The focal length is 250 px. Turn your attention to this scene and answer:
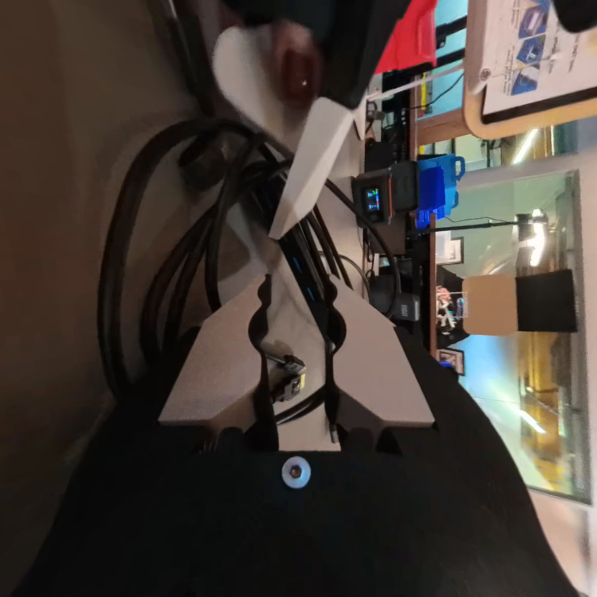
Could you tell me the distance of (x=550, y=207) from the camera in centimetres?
306.5

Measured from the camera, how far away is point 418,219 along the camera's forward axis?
1767mm

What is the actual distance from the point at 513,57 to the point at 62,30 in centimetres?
47.9

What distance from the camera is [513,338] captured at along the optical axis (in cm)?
312.1

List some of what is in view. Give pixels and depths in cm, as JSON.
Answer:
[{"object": "loose black plug", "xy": [291, 378], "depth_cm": 19.8}, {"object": "lit screen", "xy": [373, 199], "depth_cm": 37.1}]

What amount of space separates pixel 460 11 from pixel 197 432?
5.42m

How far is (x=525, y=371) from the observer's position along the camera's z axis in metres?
3.05

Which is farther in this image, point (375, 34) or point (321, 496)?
point (375, 34)

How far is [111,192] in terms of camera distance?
0.284ft

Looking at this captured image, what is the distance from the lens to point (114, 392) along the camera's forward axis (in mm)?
84

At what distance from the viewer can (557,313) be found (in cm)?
116.4

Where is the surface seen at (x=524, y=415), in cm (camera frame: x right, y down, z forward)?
(272.1, 140.7, 301.7)

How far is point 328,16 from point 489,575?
143 millimetres

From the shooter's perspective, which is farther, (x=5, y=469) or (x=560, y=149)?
(x=560, y=149)

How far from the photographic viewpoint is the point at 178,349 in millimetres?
85

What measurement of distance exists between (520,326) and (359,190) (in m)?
1.44

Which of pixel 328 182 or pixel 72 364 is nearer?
pixel 72 364

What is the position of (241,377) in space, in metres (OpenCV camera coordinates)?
(-0.017, 0.023, 0.075)
